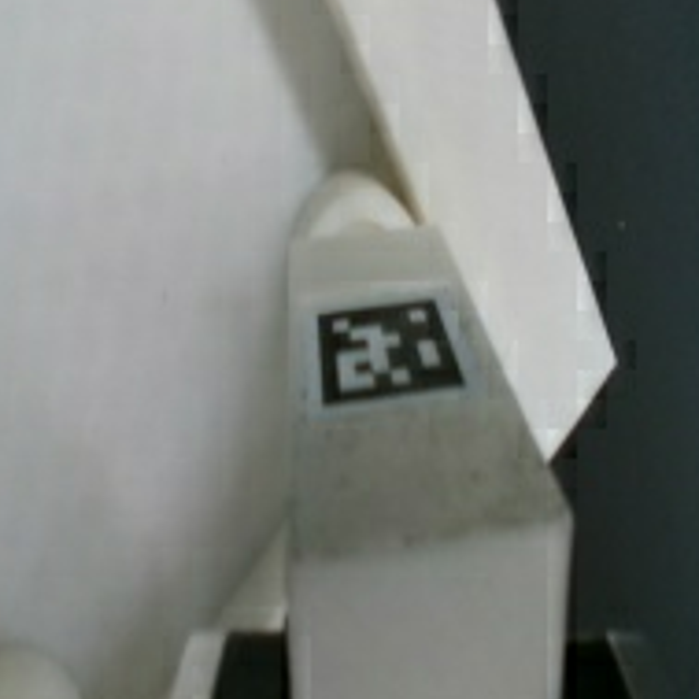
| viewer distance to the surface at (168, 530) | 16.2 cm |
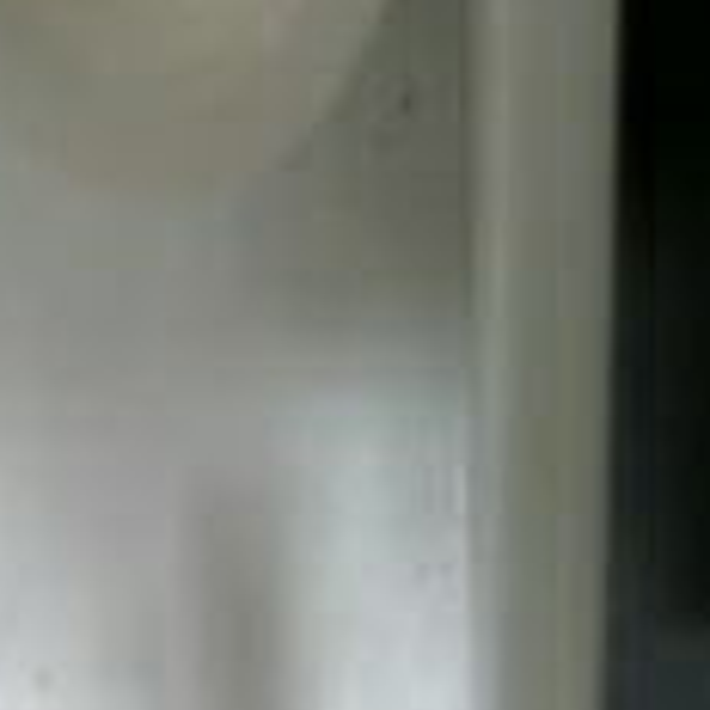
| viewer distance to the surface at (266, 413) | 9.0 cm |
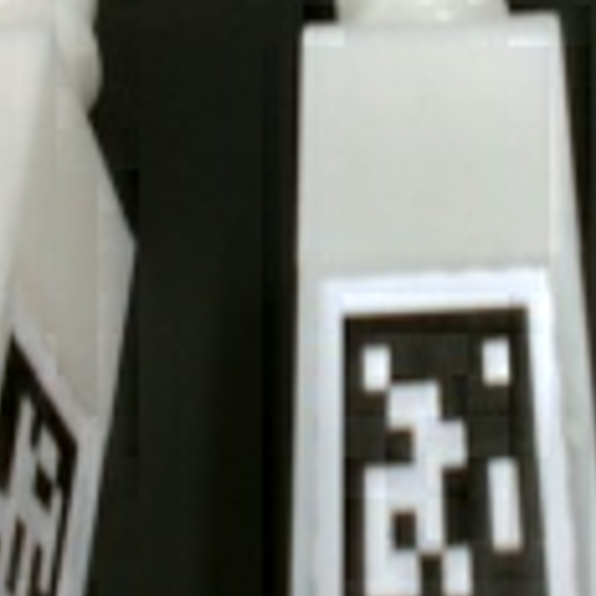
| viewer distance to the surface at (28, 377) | 9.9 cm |
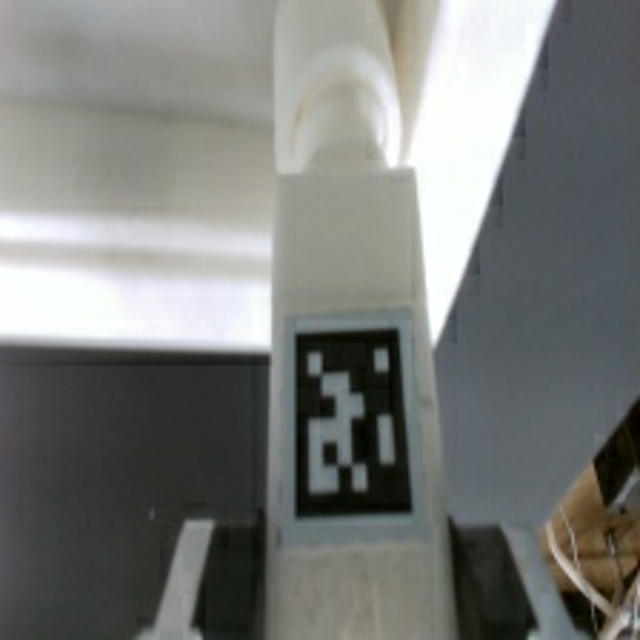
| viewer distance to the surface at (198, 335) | 14.9 cm |
